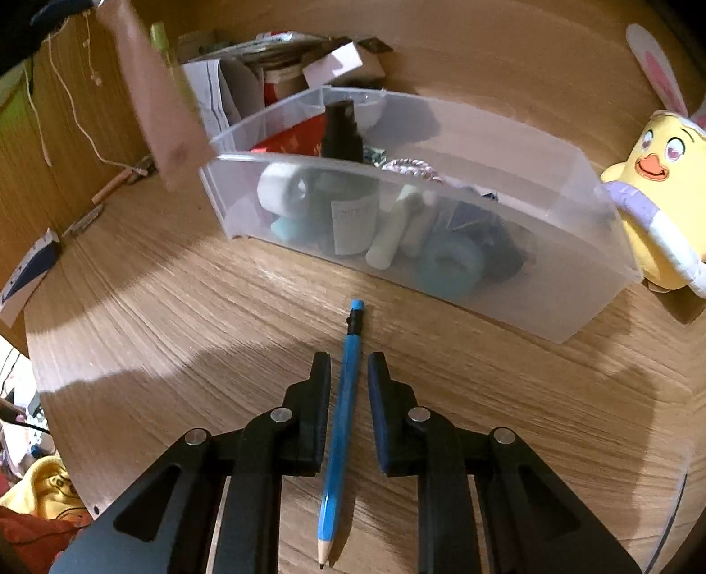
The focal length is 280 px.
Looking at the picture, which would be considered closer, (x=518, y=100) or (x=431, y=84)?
(x=518, y=100)

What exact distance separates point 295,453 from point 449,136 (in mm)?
259

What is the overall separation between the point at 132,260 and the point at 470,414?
286 millimetres

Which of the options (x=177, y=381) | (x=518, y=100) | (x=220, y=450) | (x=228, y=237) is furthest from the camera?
(x=518, y=100)

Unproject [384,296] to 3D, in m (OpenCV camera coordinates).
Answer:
(0.019, 0.006, 0.165)

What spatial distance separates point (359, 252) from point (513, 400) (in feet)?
0.394

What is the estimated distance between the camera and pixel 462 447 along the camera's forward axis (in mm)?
67

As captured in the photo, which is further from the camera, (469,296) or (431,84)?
(431,84)

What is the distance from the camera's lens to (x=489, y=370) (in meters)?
0.132

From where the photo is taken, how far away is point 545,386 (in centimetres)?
12.2

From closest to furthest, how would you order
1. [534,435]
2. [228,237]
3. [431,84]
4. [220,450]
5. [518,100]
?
[220,450]
[534,435]
[228,237]
[518,100]
[431,84]

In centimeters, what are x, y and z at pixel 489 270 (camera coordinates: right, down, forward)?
(6.6, -0.8, 12.4)

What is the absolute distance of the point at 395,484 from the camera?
10.0 centimetres

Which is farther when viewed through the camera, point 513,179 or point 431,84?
point 431,84

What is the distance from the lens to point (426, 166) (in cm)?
24.6

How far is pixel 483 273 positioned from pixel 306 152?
0.166 metres

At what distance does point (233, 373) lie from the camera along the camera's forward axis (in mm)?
135

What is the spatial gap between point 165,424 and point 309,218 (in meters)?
0.145

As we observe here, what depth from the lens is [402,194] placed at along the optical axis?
0.368ft

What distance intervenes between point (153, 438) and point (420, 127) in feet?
1.019

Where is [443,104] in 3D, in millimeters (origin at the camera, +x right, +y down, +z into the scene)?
(79, -158, 194)

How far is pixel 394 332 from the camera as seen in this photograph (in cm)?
14.9

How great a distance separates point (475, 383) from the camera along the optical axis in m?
0.128
